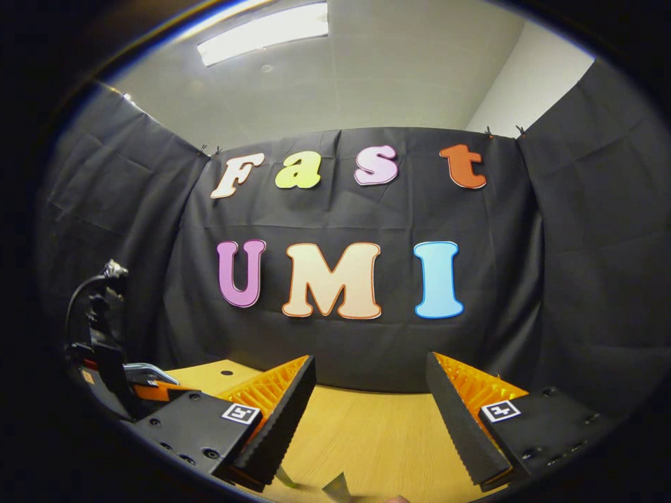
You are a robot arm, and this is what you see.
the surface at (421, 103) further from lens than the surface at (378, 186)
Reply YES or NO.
YES

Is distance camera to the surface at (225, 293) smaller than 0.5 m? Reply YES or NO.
NO

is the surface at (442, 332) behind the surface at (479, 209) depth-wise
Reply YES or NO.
NO

